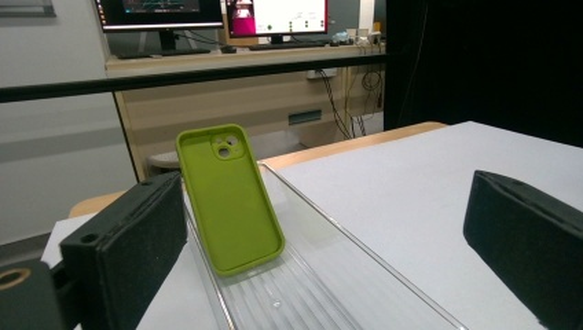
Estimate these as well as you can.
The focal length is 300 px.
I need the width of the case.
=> around 0.075 meters
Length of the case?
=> around 0.154 meters
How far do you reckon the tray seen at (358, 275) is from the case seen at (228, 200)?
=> around 0.144 meters
